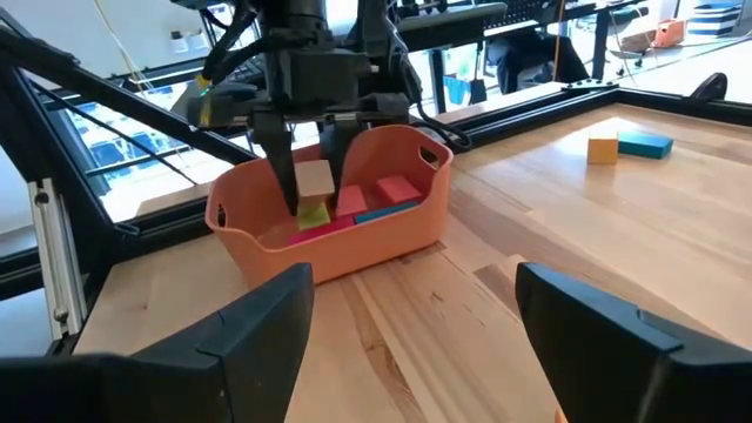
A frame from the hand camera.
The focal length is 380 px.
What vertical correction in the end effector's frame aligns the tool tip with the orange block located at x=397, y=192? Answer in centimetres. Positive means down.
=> 5.9
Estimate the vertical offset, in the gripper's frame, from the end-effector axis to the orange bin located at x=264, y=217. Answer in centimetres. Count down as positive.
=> 9.0
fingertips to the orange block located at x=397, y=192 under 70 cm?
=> yep
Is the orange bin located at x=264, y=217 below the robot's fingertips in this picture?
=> nope
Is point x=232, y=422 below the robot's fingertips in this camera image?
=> yep
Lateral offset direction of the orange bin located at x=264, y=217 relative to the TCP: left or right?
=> left
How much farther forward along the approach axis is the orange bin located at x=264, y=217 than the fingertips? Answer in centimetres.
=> 27.6
